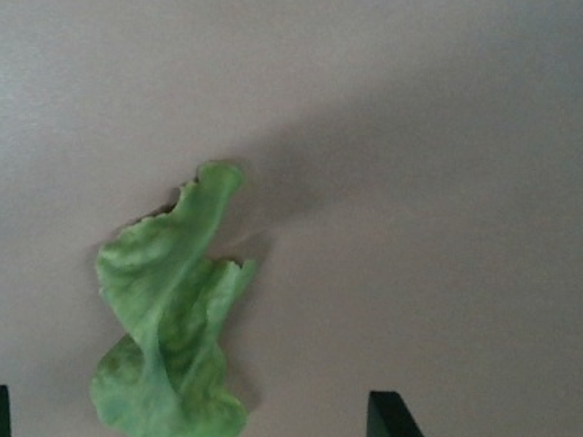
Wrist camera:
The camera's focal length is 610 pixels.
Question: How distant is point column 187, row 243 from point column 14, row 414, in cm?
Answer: Just about 12.2 cm.

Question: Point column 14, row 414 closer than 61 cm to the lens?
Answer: Yes.

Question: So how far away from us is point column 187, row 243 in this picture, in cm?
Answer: It's about 22.9 cm away.

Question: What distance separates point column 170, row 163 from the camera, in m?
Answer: 0.242 m from the camera.

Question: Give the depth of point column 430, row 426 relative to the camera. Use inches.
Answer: It's roughly 11.6 in from the lens.

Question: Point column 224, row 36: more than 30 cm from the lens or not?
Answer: No.

